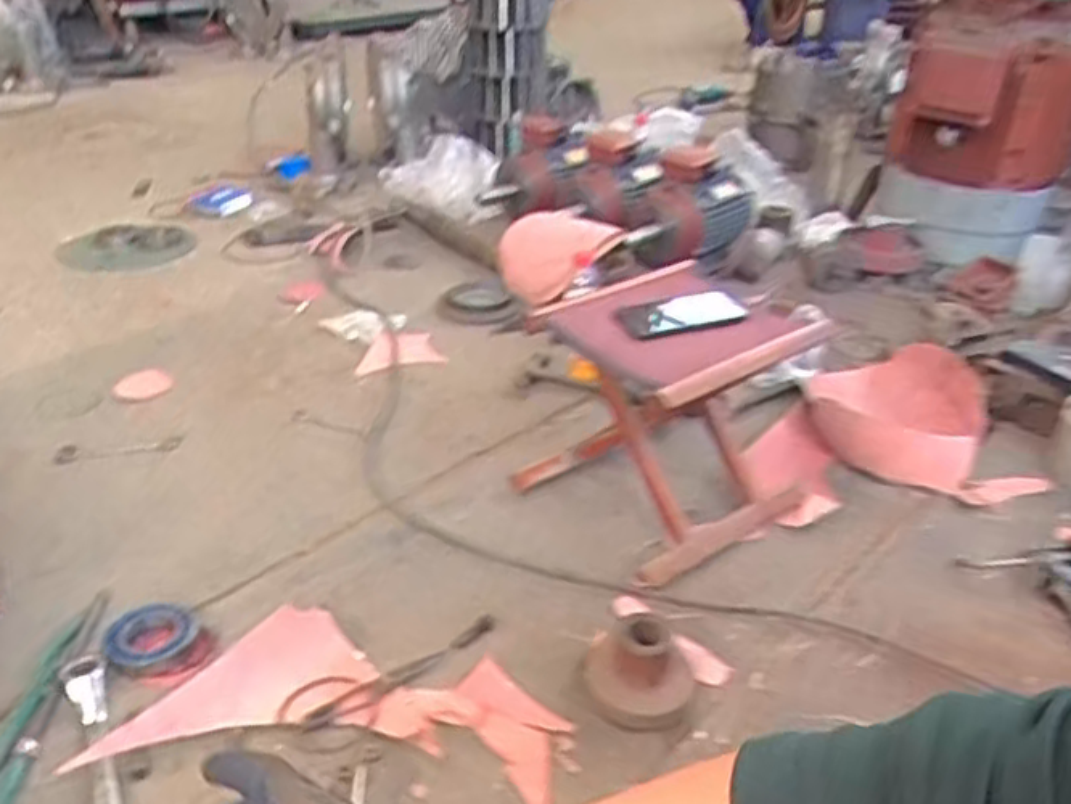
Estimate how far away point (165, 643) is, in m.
1.031
